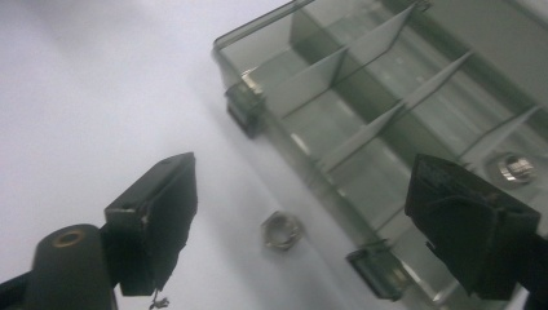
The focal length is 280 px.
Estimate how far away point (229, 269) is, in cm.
16.0
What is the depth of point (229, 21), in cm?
22.9
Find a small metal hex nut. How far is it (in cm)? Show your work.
Position in the image: (282, 231)
Edges: (265, 246), (295, 217)
Size in pixels = √((295 − 265)² + (246 − 217)²) = 42 px
True size ≈ 2.5 cm
Distance from the camera = focal length × true size ÷ size in pixels = 280 × 2.5 ÷ 42 = 16.7 cm
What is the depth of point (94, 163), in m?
0.180
